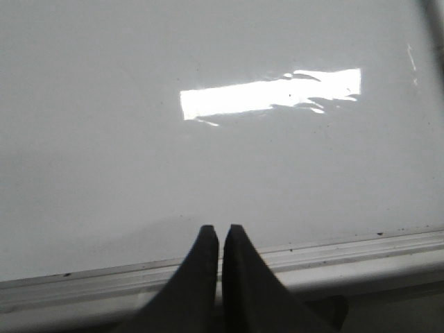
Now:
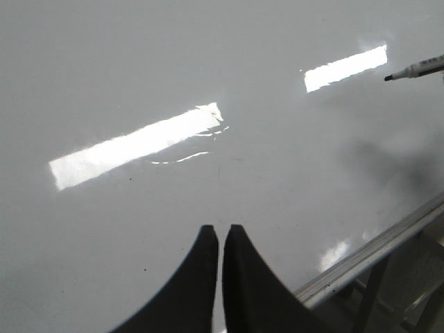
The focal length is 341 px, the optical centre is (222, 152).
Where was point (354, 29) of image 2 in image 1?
out of view
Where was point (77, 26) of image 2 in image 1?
out of view
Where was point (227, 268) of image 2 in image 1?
on the gripper
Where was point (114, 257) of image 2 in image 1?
[249, 64]
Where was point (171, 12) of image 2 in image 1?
out of view
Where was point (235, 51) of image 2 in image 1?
out of view
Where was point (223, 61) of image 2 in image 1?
out of view
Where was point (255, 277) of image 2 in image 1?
on the gripper
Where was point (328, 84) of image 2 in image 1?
out of view
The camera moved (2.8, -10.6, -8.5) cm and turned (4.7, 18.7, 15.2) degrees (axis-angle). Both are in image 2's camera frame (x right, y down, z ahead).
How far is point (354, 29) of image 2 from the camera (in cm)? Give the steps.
Same point in image 1: out of view, so can't triangulate
Depth by eye: about 48.8 cm
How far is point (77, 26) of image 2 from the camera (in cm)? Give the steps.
Same point in image 1: out of view, so can't triangulate
Depth by eye: about 32.5 cm
